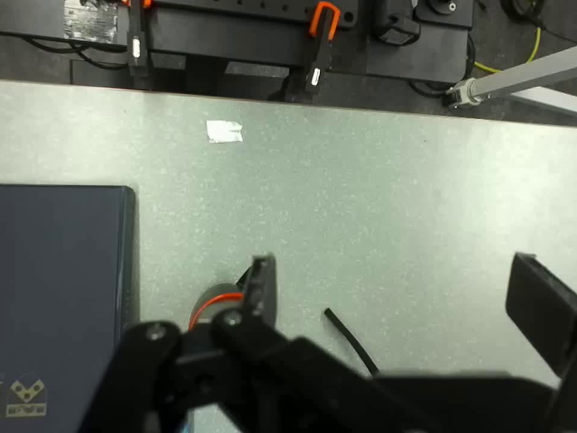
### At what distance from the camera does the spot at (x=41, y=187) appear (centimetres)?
Looks like 47.0 cm.

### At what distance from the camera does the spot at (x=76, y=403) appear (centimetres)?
Looks like 45.5 cm.

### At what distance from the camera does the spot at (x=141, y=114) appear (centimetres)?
Looks like 51.4 cm.

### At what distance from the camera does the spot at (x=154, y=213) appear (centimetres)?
Looks like 52.5 cm.

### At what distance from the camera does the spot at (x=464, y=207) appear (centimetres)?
Looks like 61.6 cm.

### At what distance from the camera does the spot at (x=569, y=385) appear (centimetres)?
Looks like 8.2 cm.

